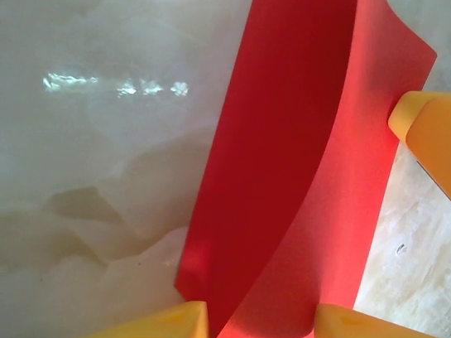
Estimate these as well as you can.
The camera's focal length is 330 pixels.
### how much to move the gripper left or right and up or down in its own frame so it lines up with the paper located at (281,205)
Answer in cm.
Right 1 cm; up 3 cm.

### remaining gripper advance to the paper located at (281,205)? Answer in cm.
Approx. 1 cm.

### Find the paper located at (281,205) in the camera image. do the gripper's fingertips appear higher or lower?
Lower.

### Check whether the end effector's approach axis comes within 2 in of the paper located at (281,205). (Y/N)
Y.

